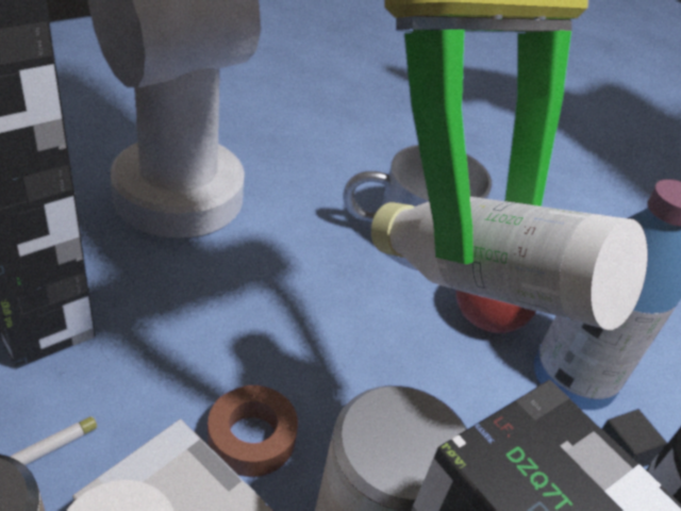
Q: Estimate how far from the lens the block near (x=635, y=435) is. Tell me briefly.
A: Looks like 48.0cm.
Q: Estimate how far from the lens the bottle near (x=529, y=258) is. Tell me briefly.
A: Looks like 31.2cm.
Q: Estimate how far from the lens point (x=558, y=300) is. Tell me briefly.
A: Looks like 30.7cm.
Q: Estimate how far from the lens point (x=158, y=350) is. Tell me briefly.
A: Looks like 51.5cm.
